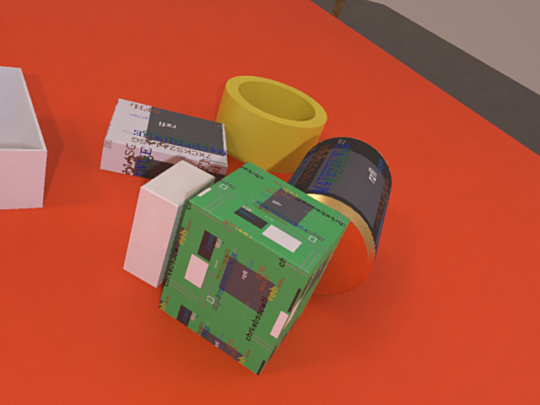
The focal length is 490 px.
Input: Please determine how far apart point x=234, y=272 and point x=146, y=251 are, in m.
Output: 0.065
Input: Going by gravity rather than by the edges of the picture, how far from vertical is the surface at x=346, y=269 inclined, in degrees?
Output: 0
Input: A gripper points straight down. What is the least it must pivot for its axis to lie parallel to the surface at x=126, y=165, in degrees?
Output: 0
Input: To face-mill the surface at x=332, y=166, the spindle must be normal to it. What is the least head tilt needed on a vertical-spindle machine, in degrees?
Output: 20
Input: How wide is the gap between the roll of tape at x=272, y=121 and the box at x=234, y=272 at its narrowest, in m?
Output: 0.135
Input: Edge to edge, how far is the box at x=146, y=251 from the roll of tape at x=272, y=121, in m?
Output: 0.137
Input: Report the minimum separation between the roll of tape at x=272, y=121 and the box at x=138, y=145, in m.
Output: 0.005
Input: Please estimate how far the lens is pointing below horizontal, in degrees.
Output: 32
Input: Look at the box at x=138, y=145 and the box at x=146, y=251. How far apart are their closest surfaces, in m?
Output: 0.064
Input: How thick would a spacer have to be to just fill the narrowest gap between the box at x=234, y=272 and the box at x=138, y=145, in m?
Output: 0.076
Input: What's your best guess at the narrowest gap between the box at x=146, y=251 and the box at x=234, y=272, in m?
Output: 0.010
